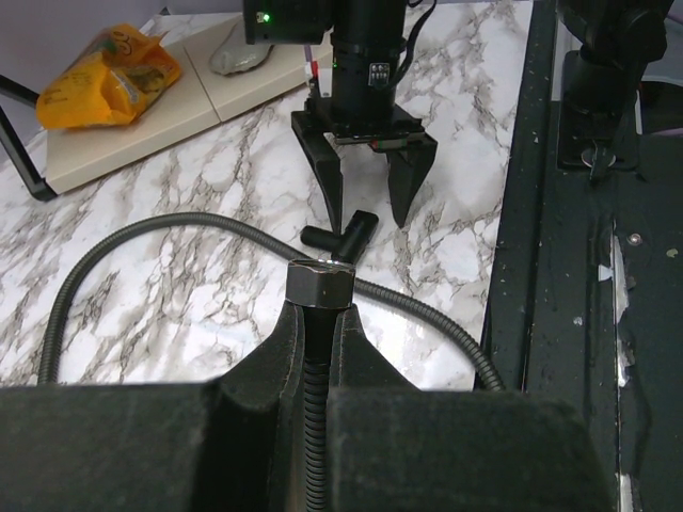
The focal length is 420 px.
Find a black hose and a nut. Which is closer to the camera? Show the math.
Black hose: at (48, 372), depth ≈ 38.1 cm
Nut: at (318, 283), depth ≈ 12.9 cm
Depths: 12.9 < 38.1
Closer to the camera: nut
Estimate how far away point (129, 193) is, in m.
0.522
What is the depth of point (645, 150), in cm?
40.9
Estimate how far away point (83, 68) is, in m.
0.515
